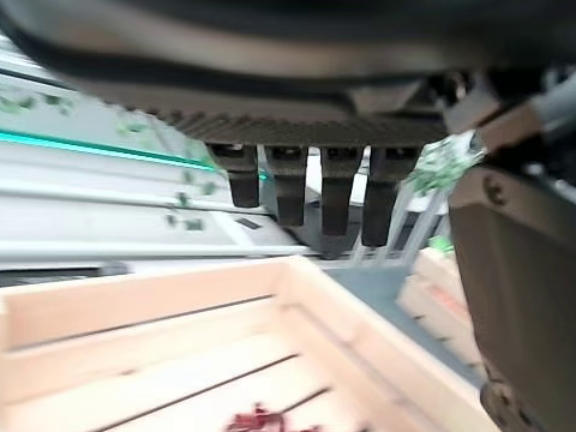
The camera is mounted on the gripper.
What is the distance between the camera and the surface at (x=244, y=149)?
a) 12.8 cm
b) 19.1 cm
a) 12.8 cm

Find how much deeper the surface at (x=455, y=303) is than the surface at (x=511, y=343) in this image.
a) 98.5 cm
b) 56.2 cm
b) 56.2 cm

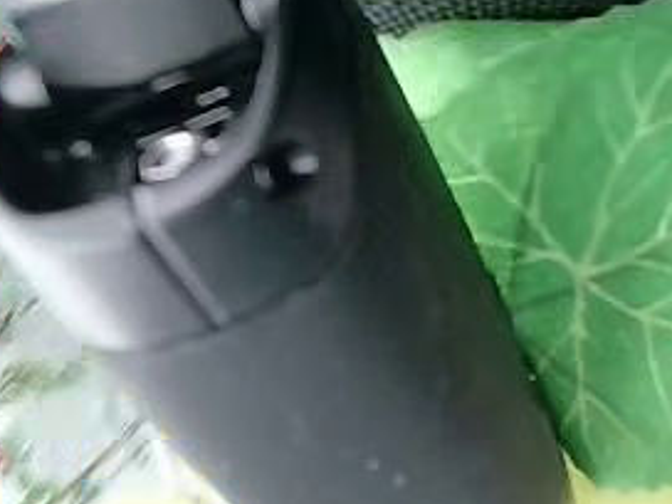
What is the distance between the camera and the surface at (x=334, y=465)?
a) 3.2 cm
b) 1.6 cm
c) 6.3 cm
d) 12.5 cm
c) 6.3 cm

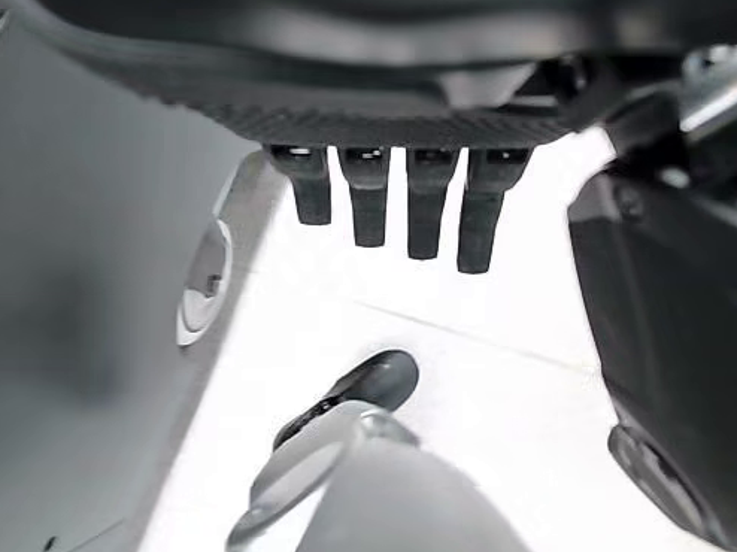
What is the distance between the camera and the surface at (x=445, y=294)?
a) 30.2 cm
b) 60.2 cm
b) 60.2 cm

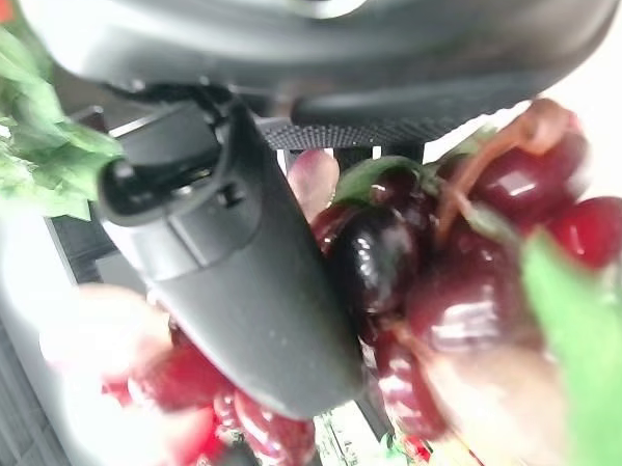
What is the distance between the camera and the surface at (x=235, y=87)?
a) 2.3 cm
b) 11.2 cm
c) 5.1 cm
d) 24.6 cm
c) 5.1 cm

